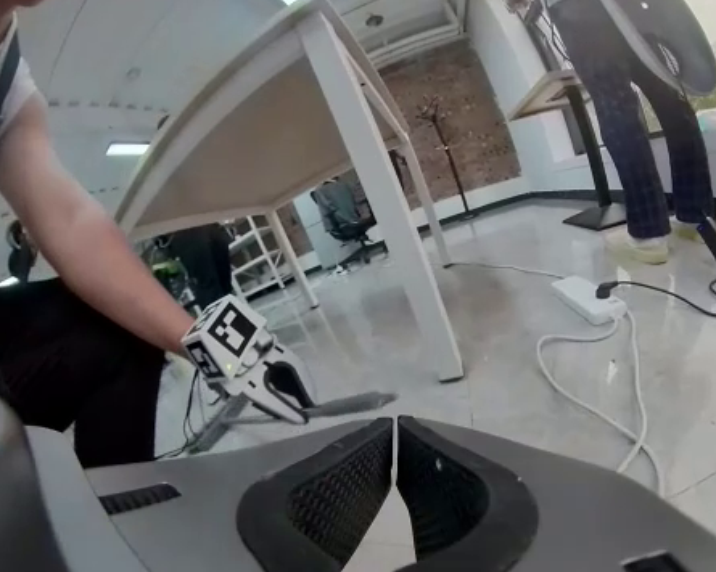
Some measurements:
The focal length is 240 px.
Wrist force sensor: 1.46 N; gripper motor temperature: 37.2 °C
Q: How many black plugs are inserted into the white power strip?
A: One
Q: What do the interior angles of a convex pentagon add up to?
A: The interior angles of a convex pentagon add up to 540 degrees.
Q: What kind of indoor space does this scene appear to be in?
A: An office or workspace
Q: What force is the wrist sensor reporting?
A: 1.46 N
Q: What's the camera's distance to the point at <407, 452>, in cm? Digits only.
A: 8.8
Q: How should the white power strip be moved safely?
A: Unplug it first, then lift it by its body rather than pulling on its cords.
